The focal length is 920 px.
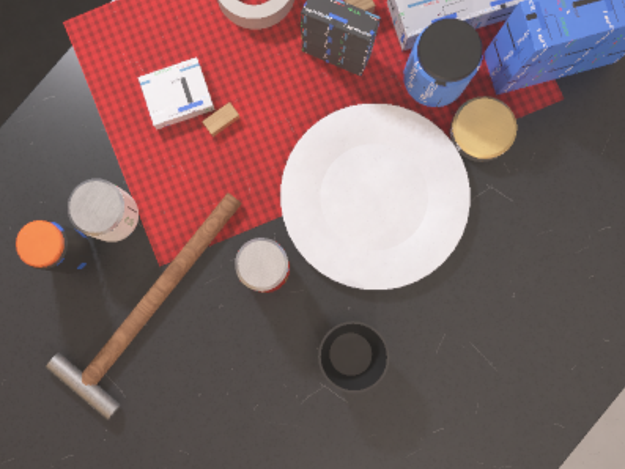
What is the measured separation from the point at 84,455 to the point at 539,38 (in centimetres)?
79.2

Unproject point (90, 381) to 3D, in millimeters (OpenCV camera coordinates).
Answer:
(-297, 197, 1221)

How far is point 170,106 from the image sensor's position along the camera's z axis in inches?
49.17

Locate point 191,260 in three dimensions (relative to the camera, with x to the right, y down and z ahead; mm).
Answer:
(-164, 35, 1237)

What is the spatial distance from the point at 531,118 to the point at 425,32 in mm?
230

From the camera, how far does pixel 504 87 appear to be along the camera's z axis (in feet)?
4.07

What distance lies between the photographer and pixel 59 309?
1254 mm

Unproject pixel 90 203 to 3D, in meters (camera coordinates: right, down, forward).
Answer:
(-0.283, -0.039, 1.155)

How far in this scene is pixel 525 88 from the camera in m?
1.28

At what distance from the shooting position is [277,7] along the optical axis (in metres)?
1.24

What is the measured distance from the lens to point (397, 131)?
49.85 inches

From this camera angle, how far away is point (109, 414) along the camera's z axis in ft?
3.99

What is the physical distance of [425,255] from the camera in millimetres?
1250

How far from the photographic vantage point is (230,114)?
1.26m
